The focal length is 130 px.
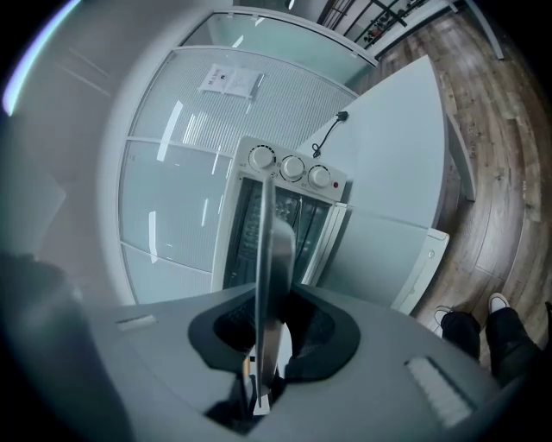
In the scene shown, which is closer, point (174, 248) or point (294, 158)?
point (294, 158)

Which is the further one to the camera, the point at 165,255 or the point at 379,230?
the point at 165,255

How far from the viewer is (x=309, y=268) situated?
0.324m

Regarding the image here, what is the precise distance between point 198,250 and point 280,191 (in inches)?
44.05

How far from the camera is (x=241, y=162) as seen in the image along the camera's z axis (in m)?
0.230

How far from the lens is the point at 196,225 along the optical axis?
1.007 meters

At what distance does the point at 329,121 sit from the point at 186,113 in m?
1.112

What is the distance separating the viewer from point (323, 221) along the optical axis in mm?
313

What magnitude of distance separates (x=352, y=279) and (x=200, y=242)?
1.180m

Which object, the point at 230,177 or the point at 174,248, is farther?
the point at 174,248

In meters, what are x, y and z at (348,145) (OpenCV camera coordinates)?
(0.201, -0.211, 0.316)

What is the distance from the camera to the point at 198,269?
1.104 metres

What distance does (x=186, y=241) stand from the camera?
102.3cm

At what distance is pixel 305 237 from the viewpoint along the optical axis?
35.5 cm

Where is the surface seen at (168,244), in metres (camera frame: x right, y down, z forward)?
(-1.036, 0.241, 1.000)

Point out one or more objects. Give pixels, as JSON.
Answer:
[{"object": "tray", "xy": [278, 251]}]

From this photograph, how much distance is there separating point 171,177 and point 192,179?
20.8 centimetres

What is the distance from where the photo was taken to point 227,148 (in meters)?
0.897
